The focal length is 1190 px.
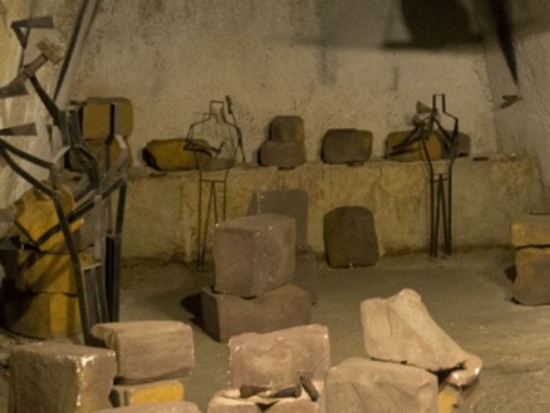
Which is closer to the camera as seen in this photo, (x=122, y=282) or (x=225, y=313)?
(x=225, y=313)

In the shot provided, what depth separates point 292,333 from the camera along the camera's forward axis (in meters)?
4.71

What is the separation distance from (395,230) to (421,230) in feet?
0.70

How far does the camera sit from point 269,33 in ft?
32.4

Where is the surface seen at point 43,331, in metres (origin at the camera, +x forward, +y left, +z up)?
(6.44, 1.16, -0.63)

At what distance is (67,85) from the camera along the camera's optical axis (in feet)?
28.0

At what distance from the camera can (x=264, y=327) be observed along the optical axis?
6.78 m

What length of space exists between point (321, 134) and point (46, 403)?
19.1 feet

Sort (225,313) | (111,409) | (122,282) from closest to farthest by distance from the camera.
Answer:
(111,409), (225,313), (122,282)

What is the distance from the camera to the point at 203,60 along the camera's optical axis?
32.2 feet

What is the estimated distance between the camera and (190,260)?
915 centimetres

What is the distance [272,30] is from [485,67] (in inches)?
71.6

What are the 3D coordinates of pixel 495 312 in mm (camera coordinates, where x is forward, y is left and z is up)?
(7353, -1363, -662)

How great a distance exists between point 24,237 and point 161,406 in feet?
7.87

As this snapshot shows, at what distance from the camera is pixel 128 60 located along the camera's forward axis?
966 cm

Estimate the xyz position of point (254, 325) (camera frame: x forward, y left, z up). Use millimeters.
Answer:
(6768, 105, -657)

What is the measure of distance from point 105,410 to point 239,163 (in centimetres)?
572

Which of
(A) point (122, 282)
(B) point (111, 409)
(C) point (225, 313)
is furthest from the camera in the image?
(A) point (122, 282)

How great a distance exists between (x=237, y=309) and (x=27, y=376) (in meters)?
2.36

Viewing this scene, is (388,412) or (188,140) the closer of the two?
(388,412)

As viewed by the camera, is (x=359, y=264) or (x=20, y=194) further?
(x=359, y=264)

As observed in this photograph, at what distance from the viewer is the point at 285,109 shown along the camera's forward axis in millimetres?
9957

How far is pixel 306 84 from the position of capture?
32.7 ft
